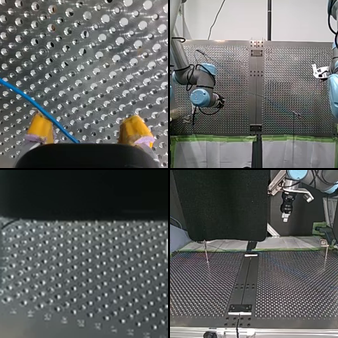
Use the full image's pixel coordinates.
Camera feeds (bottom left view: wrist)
Along the camera's viewing axis, the spot at pixel column 149, row 277 is 26.6 inches out.
A string stretched from the spot at pixel column 12, row 279 to the spot at pixel column 167, row 309 would measure 7.8 inches.
Judging by eye, the spot at pixel column 150, row 332 is 23.6 inches from the camera.
Seen from the camera, the spot at pixel column 167, row 309 lies at a depth of 25.1 inches.
The depth of the spot at pixel column 12, row 279 is 23.8 inches.
The Euclidean distance from the spot at pixel column 0, row 290 to the spot at pixel column 149, row 277 measures 8.1 inches.
Relative to the camera, the spot at pixel column 0, row 290 sits at a depth of 23.0 inches.
The direct distance between the spot at pixel column 150, row 332 and the spot at pixel column 104, row 274 works out to 4.0 inches.
